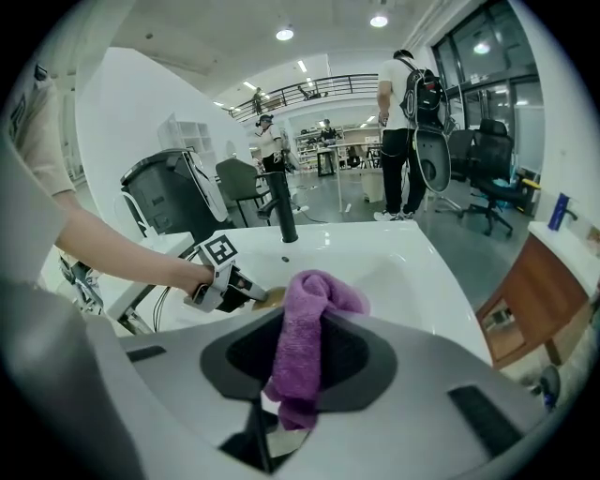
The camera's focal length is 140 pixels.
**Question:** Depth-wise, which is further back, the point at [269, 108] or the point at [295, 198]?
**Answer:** the point at [269, 108]

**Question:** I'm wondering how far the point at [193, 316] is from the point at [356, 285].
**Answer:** 34.1 cm

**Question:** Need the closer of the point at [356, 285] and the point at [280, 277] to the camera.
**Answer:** the point at [356, 285]

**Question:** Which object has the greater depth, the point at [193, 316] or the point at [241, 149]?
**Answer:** the point at [241, 149]

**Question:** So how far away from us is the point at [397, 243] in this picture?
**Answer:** 29.5 cm

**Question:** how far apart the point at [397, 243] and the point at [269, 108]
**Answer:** 561.1 cm

